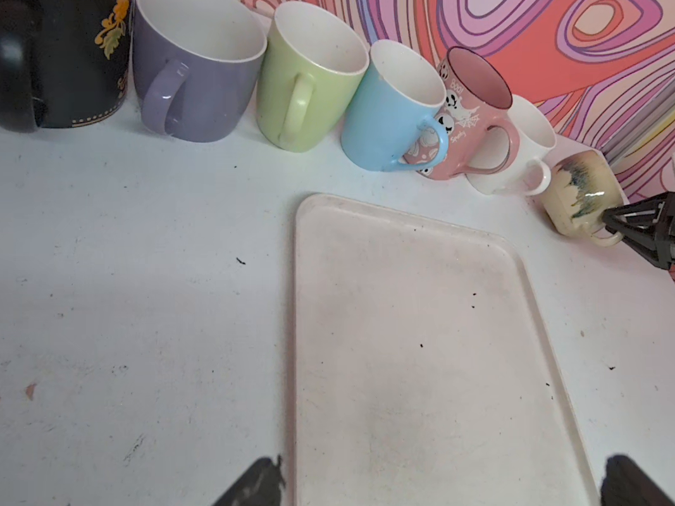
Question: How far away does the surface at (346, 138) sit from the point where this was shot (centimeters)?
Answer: 44.6 cm

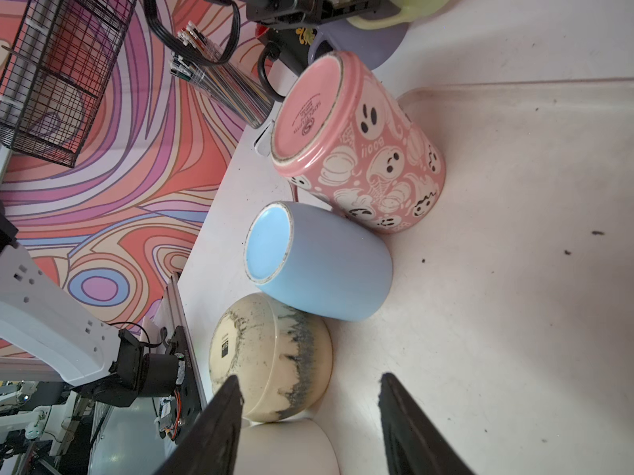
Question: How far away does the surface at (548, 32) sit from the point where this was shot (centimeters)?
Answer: 20.0 cm

